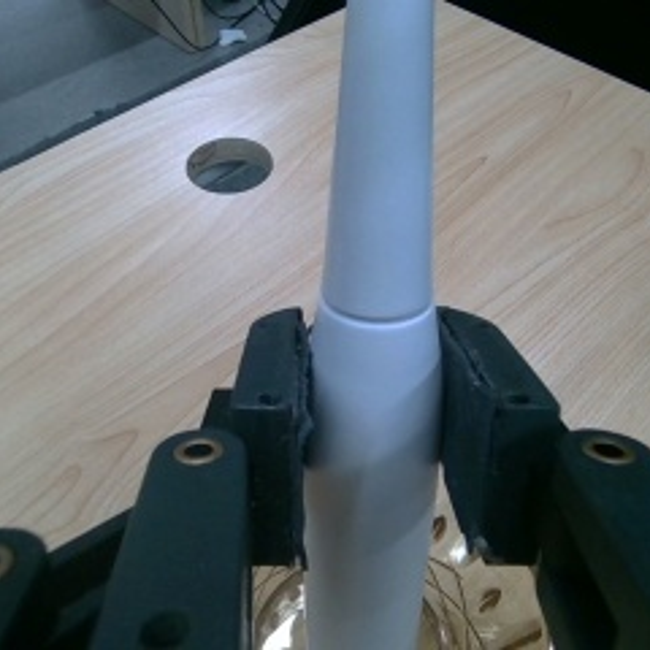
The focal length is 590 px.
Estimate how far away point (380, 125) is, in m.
0.079
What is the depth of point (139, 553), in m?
0.055
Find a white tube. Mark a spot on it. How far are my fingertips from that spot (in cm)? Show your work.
Where the fingertips would meet: at (359, 364), depth: about 11.4 cm
White tube: at (369, 469), depth: about 9.2 cm
Forward = object depth - fingertip depth = 9.2 - 11.4 = -2.2 cm
Right of the fingertips: about 0.0 cm
Down from the fingertips: about 1.5 cm
Straight-line distance = sqrt(forward^2 + right^2 + down^2) = sqrt((-2.2)^2 + 0.0^2 + 1.5^2) = 2.7 cm
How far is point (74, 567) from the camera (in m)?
0.065
